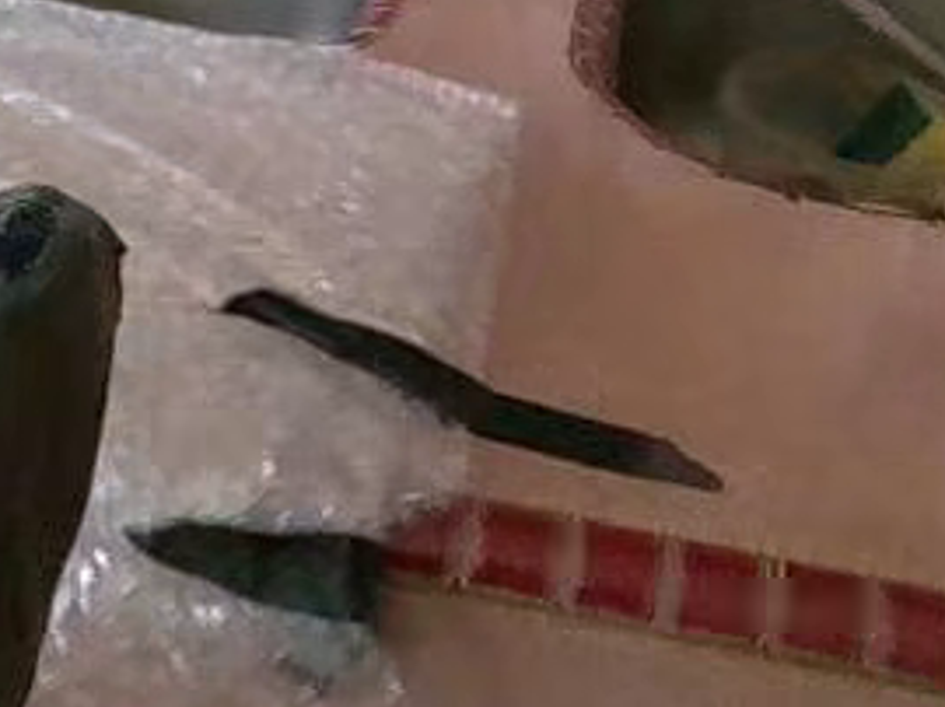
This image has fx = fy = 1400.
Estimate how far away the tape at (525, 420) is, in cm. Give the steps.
Real size ≈ 10.6 cm
Edges: (227, 303), (695, 488)
Size in the image = √((695 - 227)² + (488 - 303)²) = 503 px
Depth = focal length × real size / size in the image = 1400 × 10.6 / 503 = 29.5 cm
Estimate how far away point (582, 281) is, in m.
0.350
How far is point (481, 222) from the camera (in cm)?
34.2
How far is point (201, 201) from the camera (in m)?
0.328
